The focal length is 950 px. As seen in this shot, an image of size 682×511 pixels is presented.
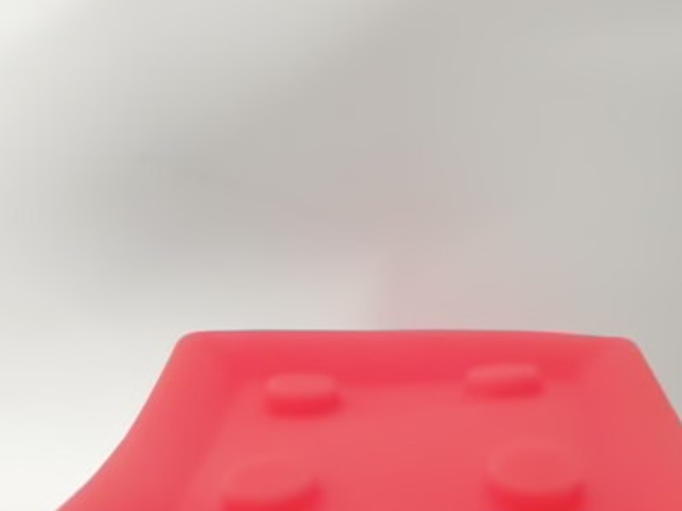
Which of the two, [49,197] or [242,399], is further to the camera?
[49,197]

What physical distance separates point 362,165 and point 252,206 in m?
0.019

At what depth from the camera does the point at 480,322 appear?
0.509ft

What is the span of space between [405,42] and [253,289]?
0.152ft

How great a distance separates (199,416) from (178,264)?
68mm

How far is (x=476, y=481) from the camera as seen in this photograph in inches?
3.11

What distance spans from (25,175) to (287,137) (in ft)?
0.138

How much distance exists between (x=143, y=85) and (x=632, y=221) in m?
0.079

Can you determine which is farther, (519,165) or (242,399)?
(519,165)

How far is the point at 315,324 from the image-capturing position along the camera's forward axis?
0.518 ft

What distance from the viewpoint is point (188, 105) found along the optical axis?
0.152 m

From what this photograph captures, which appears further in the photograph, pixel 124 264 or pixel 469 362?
pixel 124 264

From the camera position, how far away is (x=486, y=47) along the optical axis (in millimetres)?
146

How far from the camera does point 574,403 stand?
0.310 feet

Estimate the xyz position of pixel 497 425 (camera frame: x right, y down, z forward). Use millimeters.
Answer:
(15, 16, 90)

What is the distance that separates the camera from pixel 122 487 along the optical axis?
7.9cm

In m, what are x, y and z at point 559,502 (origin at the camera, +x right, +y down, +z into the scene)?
(0.017, 0.020, 0.073)

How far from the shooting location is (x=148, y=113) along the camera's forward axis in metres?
0.153

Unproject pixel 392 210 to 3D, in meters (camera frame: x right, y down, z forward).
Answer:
(0.008, -0.007, 0.153)

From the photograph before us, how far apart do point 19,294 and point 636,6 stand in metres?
0.108

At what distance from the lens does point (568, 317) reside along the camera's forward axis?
0.153 meters
